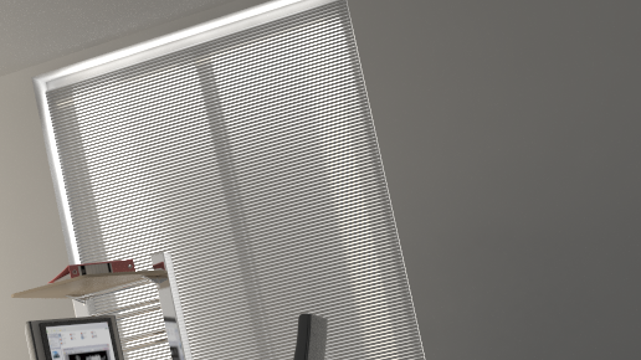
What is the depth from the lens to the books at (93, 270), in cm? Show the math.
Edges: (51, 279), (135, 268)
Physical span across the line of sight ≈ 40.3 cm
Apparent span = √((135 − 51)² + (279 − 268)²) = 85 px
Focal length ≈ 1100 px
Depth = focal length × physical span / apparent span = 1100 × 40.3 / 85 = 521.5 cm
